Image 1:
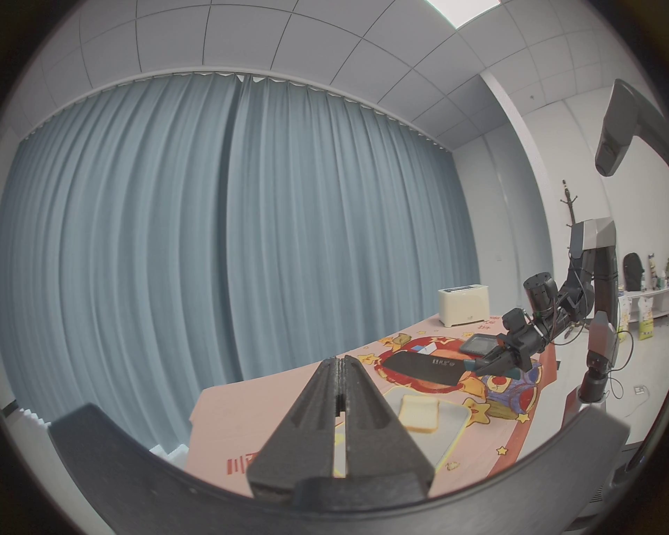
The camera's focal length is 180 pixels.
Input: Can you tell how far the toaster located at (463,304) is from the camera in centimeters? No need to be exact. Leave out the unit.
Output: 70
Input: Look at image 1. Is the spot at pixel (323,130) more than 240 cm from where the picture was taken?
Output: No.
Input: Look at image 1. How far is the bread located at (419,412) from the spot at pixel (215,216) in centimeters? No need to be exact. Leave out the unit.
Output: 119
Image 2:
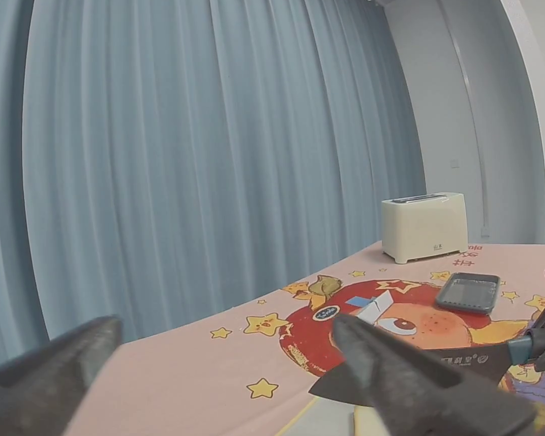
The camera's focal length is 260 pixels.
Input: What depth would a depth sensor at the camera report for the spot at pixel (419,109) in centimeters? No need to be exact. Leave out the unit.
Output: 259
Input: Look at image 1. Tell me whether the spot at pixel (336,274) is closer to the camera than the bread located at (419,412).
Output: No.
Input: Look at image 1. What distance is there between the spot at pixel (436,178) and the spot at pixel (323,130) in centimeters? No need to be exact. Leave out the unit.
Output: 162
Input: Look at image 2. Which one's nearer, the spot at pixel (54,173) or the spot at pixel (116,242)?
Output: spot at pixel (54,173)
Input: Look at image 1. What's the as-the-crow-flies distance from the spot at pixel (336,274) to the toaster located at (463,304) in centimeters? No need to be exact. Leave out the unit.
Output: 79
